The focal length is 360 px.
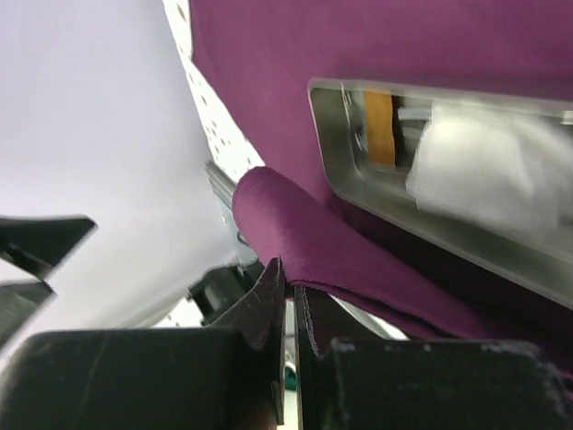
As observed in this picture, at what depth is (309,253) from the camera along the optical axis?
0.141m

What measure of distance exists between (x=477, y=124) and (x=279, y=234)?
0.330 feet

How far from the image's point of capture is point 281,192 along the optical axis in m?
0.193

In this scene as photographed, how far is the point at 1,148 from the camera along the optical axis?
1.755ft

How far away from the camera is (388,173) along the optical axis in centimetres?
25.4

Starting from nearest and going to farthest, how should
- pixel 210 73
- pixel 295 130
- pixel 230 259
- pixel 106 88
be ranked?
pixel 295 130 → pixel 210 73 → pixel 106 88 → pixel 230 259

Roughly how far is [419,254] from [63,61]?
0.547 meters

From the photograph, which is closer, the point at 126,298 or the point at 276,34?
the point at 276,34

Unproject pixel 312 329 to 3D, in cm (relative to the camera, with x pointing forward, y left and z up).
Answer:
(7.4, -0.5, -2.3)

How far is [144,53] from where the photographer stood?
571 millimetres

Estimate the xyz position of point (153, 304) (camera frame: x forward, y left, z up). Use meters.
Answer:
(0.868, 0.317, -0.213)

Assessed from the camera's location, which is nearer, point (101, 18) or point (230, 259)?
point (101, 18)

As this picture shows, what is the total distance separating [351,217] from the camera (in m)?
0.330

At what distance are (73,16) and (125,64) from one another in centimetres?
8.6

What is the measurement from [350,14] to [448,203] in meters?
0.128

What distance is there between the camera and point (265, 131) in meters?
0.418

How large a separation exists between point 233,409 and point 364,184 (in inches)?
9.63

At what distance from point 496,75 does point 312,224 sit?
10.7 centimetres

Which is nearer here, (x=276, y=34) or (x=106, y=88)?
(x=276, y=34)

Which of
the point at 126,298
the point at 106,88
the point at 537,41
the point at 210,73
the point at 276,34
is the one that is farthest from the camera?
the point at 126,298

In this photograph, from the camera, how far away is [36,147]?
1.835ft

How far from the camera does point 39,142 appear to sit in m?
0.558

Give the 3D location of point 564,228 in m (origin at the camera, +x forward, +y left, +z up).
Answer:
(0.165, -0.130, -0.006)
